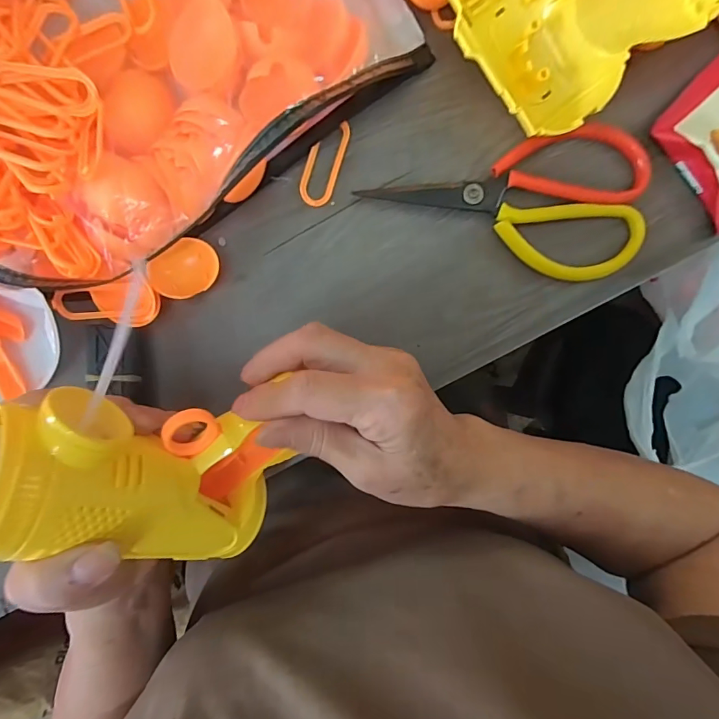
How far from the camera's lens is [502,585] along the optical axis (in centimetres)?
19.4

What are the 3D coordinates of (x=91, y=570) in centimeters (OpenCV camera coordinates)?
(-10.1, 8.0, 14.9)

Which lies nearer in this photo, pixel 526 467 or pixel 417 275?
pixel 526 467

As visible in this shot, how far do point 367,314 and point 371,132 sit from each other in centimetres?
11.3

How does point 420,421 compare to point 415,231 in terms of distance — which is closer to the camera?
point 420,421

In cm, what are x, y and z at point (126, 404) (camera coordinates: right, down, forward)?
(-10.6, 2.1, 18.8)

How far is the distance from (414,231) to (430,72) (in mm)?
95

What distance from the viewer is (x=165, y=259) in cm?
27.0

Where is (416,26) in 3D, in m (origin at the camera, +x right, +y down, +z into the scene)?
(0.033, -0.195, 0.284)

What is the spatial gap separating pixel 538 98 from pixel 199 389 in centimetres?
28.9

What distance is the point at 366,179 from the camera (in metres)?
0.291

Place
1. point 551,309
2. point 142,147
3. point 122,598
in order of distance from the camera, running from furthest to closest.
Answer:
point 551,309, point 142,147, point 122,598

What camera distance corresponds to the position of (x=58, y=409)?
0.146 metres

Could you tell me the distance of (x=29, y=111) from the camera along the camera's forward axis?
238 mm

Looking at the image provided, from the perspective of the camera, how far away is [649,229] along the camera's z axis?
0.293 meters

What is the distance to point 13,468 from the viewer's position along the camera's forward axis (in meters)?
0.133

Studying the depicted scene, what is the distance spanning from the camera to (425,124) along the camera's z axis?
29.5 centimetres

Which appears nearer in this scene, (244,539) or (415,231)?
(244,539)

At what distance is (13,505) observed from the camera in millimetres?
132

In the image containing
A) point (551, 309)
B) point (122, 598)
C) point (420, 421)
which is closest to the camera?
point (420, 421)

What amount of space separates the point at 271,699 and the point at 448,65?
36.2 cm

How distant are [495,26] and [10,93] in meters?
0.272

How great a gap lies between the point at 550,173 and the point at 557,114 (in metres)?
0.032
